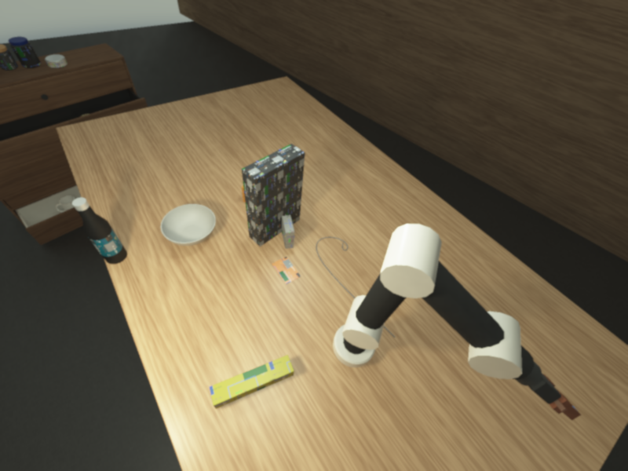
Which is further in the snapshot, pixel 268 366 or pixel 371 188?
pixel 371 188

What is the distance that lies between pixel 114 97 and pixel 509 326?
2.249 metres

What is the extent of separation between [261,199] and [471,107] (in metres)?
2.158

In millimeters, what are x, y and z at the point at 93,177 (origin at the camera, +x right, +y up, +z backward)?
(-808, 212, -1149)

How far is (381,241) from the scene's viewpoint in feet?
3.539

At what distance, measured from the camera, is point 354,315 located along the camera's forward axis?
691 millimetres

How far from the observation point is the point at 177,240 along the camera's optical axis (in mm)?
990

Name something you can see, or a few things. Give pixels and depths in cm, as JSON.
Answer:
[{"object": "bowl", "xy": [188, 224], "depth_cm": 104.4}, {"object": "card", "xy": [286, 270], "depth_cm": 96.9}, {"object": "box", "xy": [287, 231], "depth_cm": 96.0}]

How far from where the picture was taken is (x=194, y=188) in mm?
1159

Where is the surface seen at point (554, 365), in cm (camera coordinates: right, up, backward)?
(65.7, -35.5, -85.4)

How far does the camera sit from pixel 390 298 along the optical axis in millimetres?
555

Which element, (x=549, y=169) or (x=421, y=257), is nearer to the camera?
(x=421, y=257)

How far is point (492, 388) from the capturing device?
802mm

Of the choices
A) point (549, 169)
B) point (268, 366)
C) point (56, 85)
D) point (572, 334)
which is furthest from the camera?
point (549, 169)

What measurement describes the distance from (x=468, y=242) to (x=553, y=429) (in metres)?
0.566

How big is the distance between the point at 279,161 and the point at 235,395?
586 mm

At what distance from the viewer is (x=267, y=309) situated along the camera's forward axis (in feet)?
2.896

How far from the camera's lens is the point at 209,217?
1.041m
